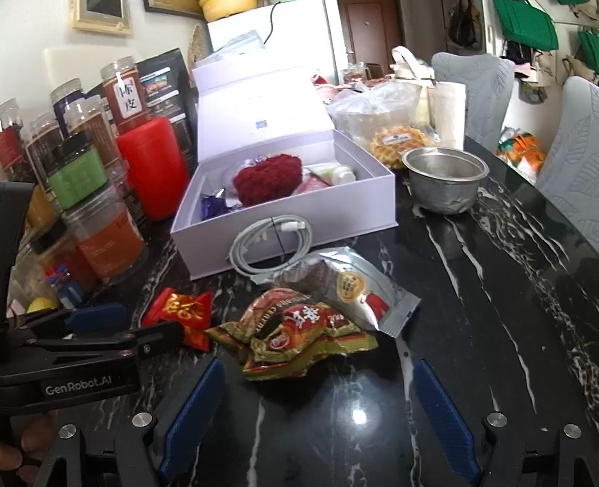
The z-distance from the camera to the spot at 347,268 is 0.190 metres.
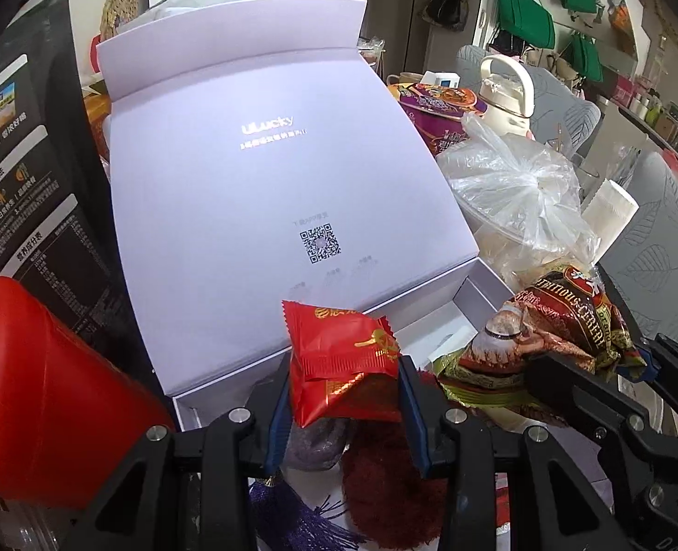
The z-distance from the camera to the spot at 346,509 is 0.132 metres.
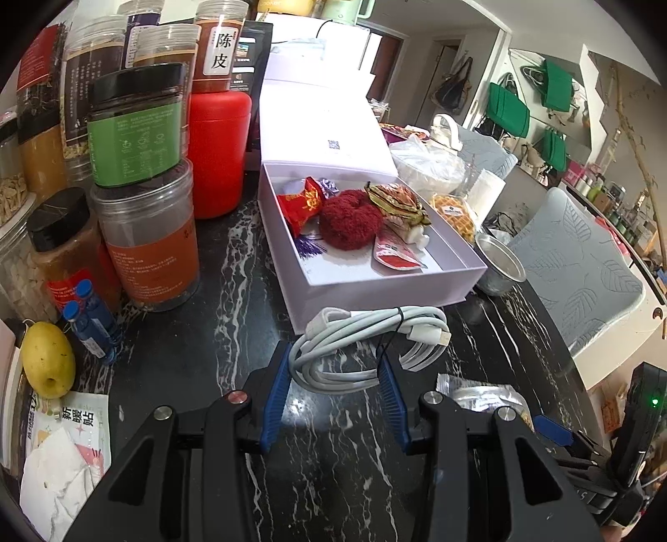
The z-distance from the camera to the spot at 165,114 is 0.105 metres.
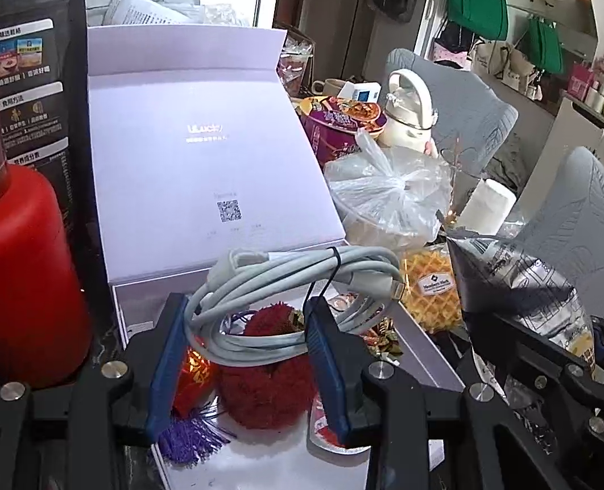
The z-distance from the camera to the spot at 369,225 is 0.335 metres.
